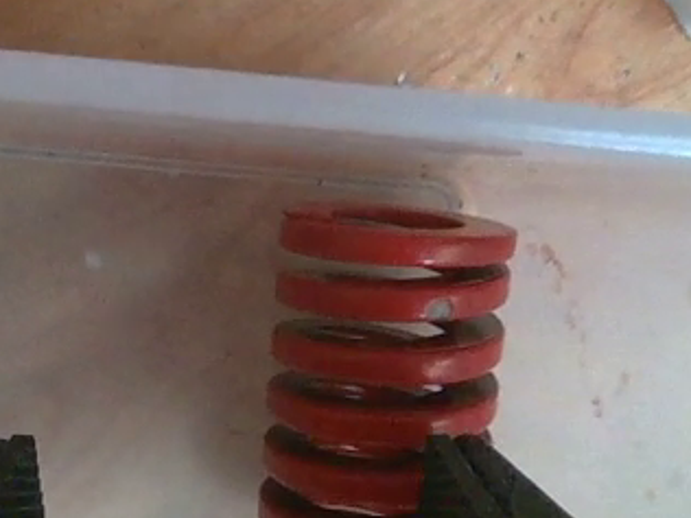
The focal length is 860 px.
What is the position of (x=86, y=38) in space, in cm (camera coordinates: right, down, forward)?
(-3.8, -3.2, 11.9)

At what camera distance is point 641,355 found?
0.142 m

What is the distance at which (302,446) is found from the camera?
0.343 ft

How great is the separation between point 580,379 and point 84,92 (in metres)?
0.101

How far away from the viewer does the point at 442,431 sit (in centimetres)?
10.1

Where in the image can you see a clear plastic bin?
(55,88)

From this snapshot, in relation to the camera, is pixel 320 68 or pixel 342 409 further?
pixel 320 68

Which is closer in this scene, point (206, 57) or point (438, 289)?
point (438, 289)

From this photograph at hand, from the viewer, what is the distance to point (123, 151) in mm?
122

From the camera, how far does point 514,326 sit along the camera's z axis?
0.451 feet

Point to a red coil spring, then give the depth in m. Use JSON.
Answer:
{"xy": [381, 438], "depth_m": 0.099}

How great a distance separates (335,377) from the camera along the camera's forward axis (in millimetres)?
101

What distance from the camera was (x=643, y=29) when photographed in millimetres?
132

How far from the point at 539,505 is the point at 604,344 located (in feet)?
0.225

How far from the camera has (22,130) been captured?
119 mm

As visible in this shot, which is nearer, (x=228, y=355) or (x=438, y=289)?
(x=438, y=289)

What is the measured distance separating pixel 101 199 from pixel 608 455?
0.290 ft

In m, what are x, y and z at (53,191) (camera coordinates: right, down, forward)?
(-0.043, -0.010, 0.122)

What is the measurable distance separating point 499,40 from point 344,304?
0.174ft
